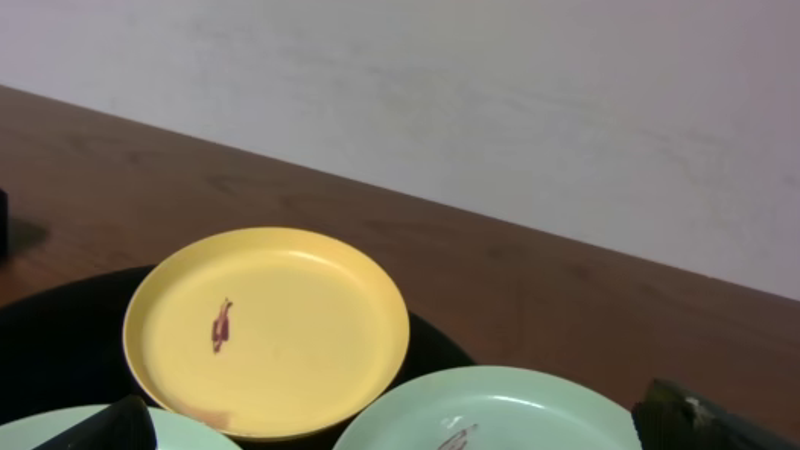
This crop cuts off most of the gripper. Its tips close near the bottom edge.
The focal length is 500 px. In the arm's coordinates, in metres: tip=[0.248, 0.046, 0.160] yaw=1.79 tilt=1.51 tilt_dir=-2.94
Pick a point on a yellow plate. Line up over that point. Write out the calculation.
Yellow plate: at (266, 329)
Going straight down, the gripper lands: below the image
Offset right in the image ~ -0.056 m
Offset up in the image ~ 0.208 m
Image right, in the arm's axes = (cos(yaw), sin(yaw)) = (cos(1.79), sin(1.79)) = (-0.217, 0.976)
Image up, in the arm's axes = (-sin(yaw), cos(yaw)) = (-0.976, -0.217)
Move = offset right * image right + offset up * image up = -0.056 * (-0.217, 0.976) + 0.208 * (-0.976, -0.217) = (-0.191, -0.100) m
Goal = tip + move = (0.248, 0.046) + (-0.191, -0.100) = (0.057, -0.054) m
Length of the move = sqrt((-0.191)**2 + (-0.100)**2) = 0.216 m
Lined up to begin with (within 0.02 m)? 0.216 >= 0.02, so no
